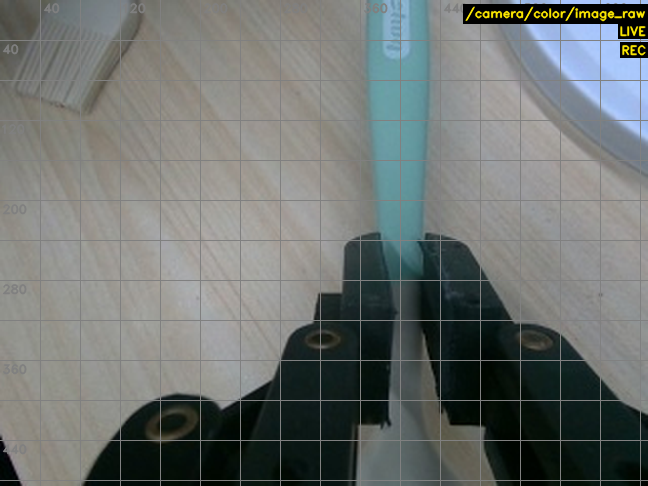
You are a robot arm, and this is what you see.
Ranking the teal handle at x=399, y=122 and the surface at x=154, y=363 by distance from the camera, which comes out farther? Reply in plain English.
Looks like the surface at x=154, y=363.
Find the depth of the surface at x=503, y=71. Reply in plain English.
I'd estimate 14.2 centimeters.
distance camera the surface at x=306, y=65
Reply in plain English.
Approximately 15.4 centimeters.
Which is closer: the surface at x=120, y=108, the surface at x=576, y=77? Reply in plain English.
The surface at x=576, y=77 sits closer.
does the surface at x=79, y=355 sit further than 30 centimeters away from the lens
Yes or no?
no
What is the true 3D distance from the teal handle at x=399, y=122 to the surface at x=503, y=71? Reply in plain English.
Approximately 7.3 centimeters.
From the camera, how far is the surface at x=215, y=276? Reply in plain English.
Depth: 13.9 centimeters.
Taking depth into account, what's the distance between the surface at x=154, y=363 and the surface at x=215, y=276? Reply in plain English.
Close to 3.1 centimeters.
